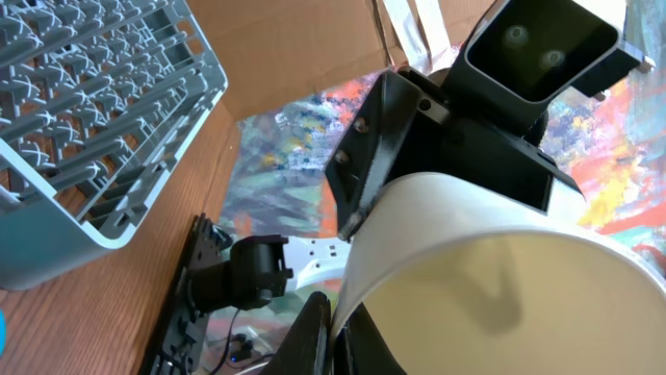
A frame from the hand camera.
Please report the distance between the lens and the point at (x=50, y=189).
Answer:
9.8 inches
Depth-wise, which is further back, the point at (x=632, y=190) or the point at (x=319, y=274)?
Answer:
the point at (x=632, y=190)
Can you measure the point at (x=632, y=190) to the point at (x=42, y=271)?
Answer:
53.5 inches
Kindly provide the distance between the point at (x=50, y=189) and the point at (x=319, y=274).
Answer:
11.7 inches
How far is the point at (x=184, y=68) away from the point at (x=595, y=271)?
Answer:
27.6 inches
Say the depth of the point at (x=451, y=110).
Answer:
6.7 inches
